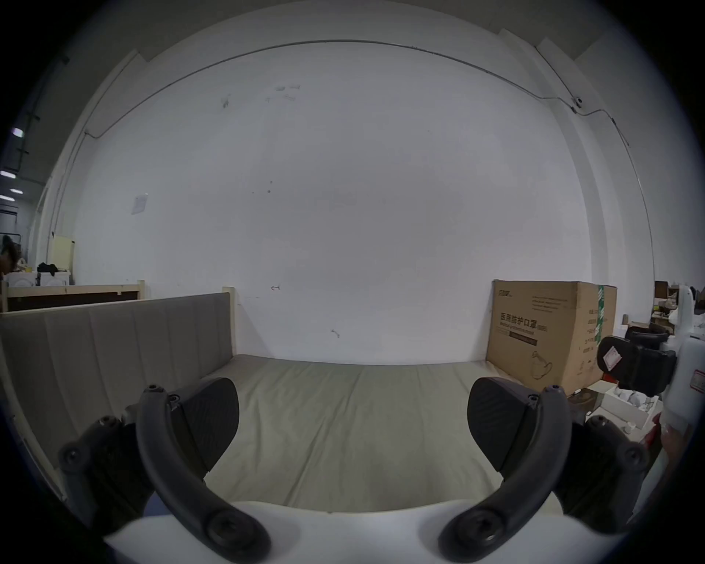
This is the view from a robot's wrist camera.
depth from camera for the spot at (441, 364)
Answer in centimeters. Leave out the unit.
106.0
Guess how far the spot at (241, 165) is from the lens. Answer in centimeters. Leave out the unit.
106.6
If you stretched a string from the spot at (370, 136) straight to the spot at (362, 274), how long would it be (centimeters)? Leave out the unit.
85.3
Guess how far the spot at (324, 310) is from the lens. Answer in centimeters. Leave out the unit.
108.1
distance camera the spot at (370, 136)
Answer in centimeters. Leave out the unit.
107.2
